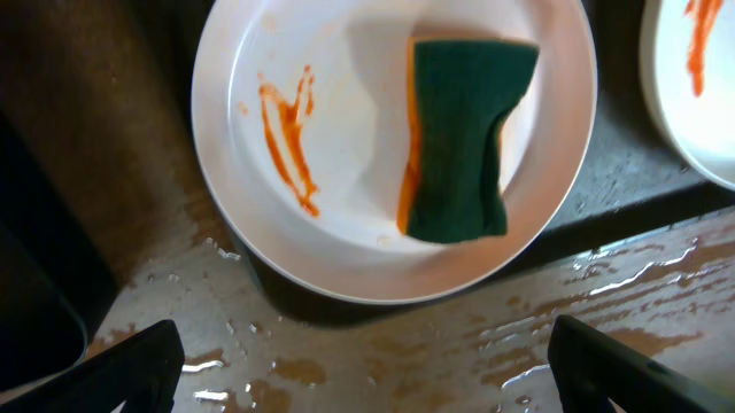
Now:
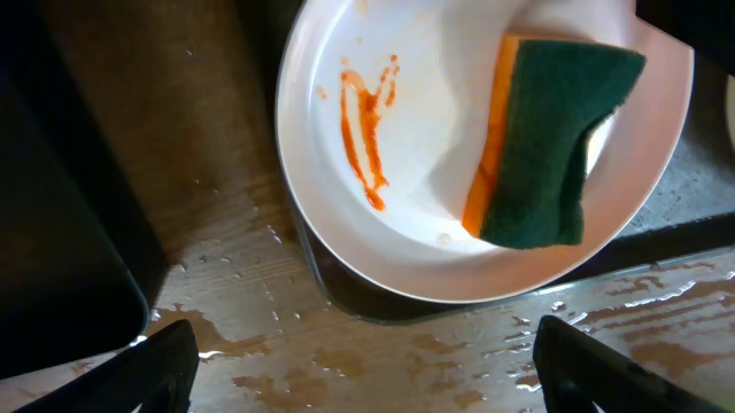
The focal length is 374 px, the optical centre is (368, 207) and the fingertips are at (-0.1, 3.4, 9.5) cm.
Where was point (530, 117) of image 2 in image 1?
[435, 116]
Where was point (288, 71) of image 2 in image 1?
[202, 91]
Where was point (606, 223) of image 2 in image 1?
[539, 211]
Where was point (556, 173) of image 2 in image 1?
[471, 167]
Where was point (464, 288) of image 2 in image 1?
[406, 287]
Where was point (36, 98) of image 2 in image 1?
out of view
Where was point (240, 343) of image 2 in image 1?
[198, 358]
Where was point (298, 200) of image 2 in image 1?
[226, 212]
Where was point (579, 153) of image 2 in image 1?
[491, 145]
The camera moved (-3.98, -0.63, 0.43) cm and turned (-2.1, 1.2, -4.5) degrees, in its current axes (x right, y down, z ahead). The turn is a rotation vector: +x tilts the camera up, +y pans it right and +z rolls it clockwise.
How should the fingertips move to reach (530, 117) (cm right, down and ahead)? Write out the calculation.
In image 1: (435, 116)
Lens distortion: small
Without the rotation = (435, 116) rotated by (2.1, -1.2, 4.5) degrees = (435, 107)
Parallax in x = 435 − 530 = -95 px
Pixels from centre = 435 − 368 = 67 px
Depth = (focal length × move right − pixels from centre × move ahead) / parallax = (374 × (-3.98) − 67 × 0.43) / (-95) = (-1488.52 − 28.81) / (-95) = -1517.33 / (-95) = 16.0 cm
Right of the camera = (x − centre x) × depth / focal length = (530 − 368) × 16.0 / 374 = 6.9 cm
Down from the camera = (y − centre y) × depth / focal length = (117 − 207) × 16.0 / 374 = -3.9 cm
Offset = (right, down, depth) − fingertips = (6.9, -3.9, 16.0) − (-0.1, 3.4, 9.5) = (7.0, -7.3, 6.5) cm
Between the fingers? no
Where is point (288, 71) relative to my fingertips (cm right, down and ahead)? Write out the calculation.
In image 1: (202, 91)
Lens distortion: small
Without the rotation = (202, 91) rotated by (2.1, -1.2, 4.5) degrees = (201, 61)
Parallax in x = 201 − 288 = -87 px
Pixels from centre = 201 − 368 = -167 px
Depth = (focal length × move right − pixels from centre × move ahead) / parallax = (374 × (-3.98) − (-167) × 0.43) / (-87) = (-1488.52 − (-71.81)) / (-87) = -1416.71 / (-87) = 16.3 cm
Right of the camera = (x − centre x) × depth / focal length = (288 − 368) × 16.3 / 374 = -3.5 cm
Down from the camera = (y − centre y) × depth / focal length = (71 − 207) × 16.3 / 374 = -5.9 cm
Offset = (right, down, depth) − fingertips = (-3.5, -5.9, 16.3) − (-0.1, 3.4, 9.5) = (-3.4, -9.3, 6.8) cm
Between the fingers? no
